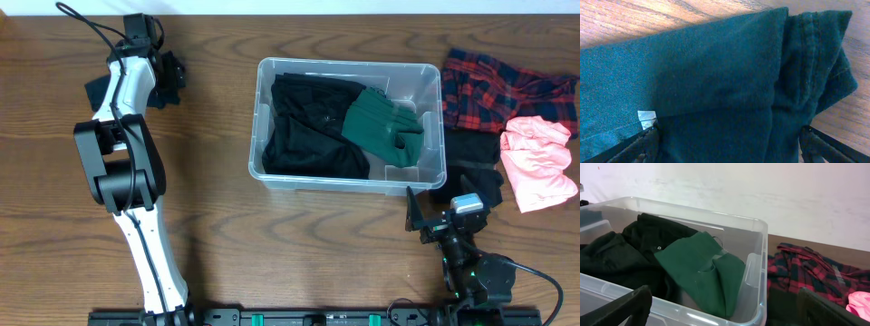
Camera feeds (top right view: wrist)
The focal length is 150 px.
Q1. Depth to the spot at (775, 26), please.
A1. 9.5 centimeters

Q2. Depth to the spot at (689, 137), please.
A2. 10.0 centimeters

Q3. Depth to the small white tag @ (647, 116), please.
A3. 11.2 centimeters

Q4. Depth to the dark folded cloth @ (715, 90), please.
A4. 10.1 centimeters

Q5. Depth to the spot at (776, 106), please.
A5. 9.7 centimeters

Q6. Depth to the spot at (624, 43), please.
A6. 11.6 centimeters

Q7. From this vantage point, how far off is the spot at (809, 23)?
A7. 9.2 centimeters

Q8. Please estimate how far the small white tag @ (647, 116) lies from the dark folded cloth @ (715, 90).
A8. 5.8 centimeters

